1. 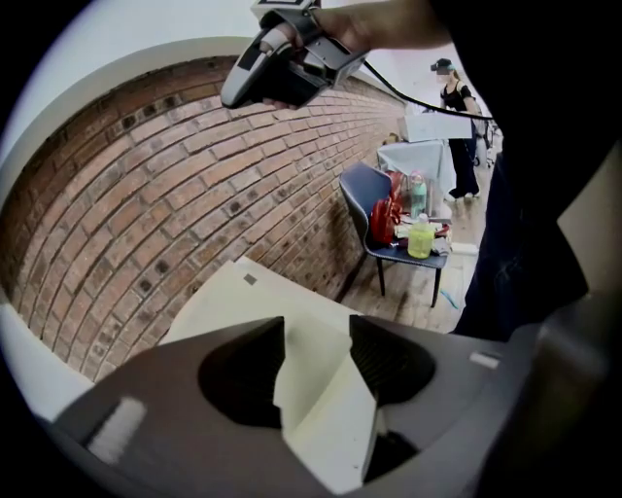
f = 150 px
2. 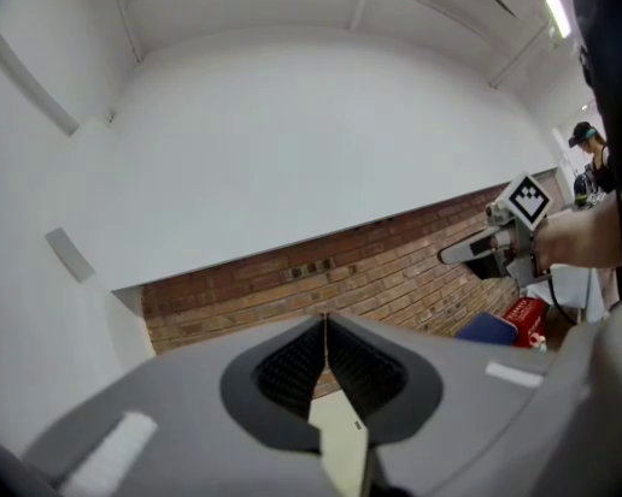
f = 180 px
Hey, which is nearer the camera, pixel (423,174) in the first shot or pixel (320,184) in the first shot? It's pixel (320,184) in the first shot.
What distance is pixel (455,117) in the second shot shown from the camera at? The camera is 828 mm from pixel (455,117) in the second shot shown.
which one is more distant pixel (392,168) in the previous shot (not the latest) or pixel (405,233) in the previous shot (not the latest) That would be pixel (392,168) in the previous shot (not the latest).
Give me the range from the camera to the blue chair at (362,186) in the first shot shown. About 676 mm from the camera.
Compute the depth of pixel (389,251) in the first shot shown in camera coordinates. Its depth is about 660 mm.
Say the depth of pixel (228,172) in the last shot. That's 615 mm.
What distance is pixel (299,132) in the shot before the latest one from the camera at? It's about 570 mm away.
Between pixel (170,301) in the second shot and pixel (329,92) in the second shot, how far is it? About 1227 mm apart.
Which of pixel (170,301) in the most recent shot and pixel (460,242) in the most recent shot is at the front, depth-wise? Pixel (460,242) in the most recent shot, it seems.
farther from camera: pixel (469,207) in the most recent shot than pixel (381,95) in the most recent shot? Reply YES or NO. YES
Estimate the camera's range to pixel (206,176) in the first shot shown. Pixel (206,176) in the first shot shown sits about 362 mm away.
